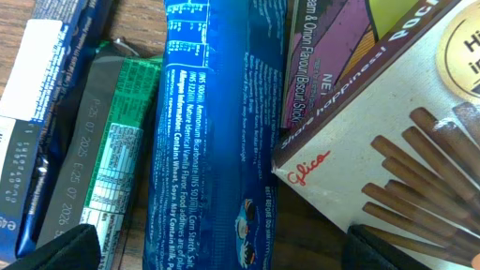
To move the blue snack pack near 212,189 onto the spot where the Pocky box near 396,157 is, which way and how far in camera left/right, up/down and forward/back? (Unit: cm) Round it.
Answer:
5 cm right, then 1 cm up, then 2 cm back
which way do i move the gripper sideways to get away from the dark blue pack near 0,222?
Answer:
Right
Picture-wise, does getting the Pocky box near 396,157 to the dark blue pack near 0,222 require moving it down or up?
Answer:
Down
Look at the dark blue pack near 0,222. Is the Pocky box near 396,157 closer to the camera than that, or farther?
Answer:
Closer
